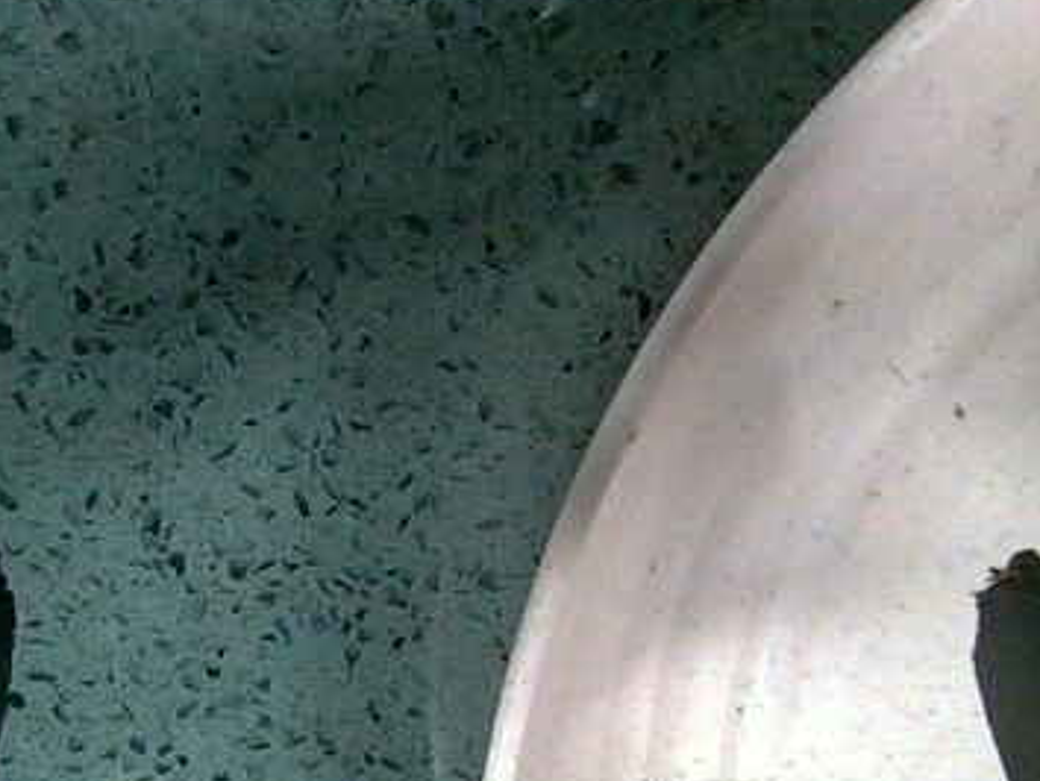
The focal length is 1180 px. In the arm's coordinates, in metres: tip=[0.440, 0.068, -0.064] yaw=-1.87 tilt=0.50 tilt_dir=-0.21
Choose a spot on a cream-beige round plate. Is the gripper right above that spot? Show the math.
Cream-beige round plate: at (1012, 309)
Spot straight below the gripper: (475, 536)
Gap right in the image ≈ 0.056 m
Gap up in the image ≈ 0.026 m
Image right, in the arm's axes = (cos(yaw), sin(yaw)) = (cos(-1.87), sin(-1.87)) = (-0.295, -0.956)
Image up, in the arm's axes = (-sin(yaw), cos(yaw)) = (0.956, -0.295)
Move = gap right × image right + gap up × image up = 0.056 × (-0.295, -0.956) + 0.026 × (0.956, -0.295) = (0.008, -0.061) m
New position = tip + move = (0.440, 0.068) + (0.008, -0.061) = (0.448, 0.007) m
Length of the move = √(0.008² + (-0.061)²) = 0.062 m
Lined up (within 0.02 m)? 0.062 ≥ 0.02, so no
